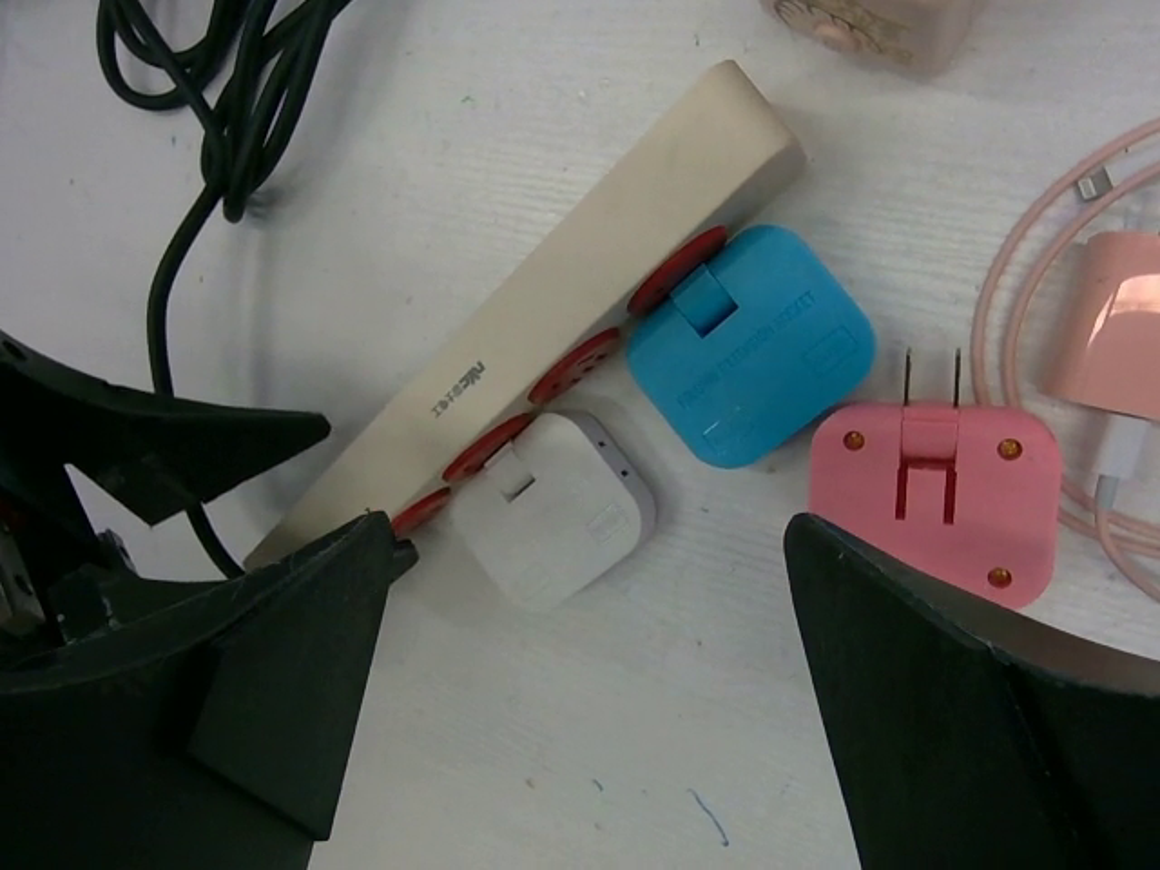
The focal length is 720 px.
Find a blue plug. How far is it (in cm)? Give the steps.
Location: (753, 348)
Edges: (668, 421), (834, 279)
Size in pixels = √((834 − 668)² + (421 − 279)²) = 218 px
Actual size ≈ 6.4 cm
Distance = focal length × actual size ÷ size in pixels = 720 × 6.4 ÷ 218 = 21.1 cm
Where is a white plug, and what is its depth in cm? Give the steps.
Location: (553, 508)
Edges: (504, 455), (604, 571)
Size in pixels = √((604 − 504)² + (571 − 455)²) = 153 px
Actual size ≈ 5.4 cm
Distance = focal length × actual size ÷ size in pixels = 720 × 5.4 ÷ 153 = 25.4 cm
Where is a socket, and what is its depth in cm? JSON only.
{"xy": [544, 299], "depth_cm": 20.8}
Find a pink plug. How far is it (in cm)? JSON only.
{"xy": [928, 493], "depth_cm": 19.9}
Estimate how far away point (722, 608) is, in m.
0.25
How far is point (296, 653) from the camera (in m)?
0.10
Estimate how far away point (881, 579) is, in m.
0.10
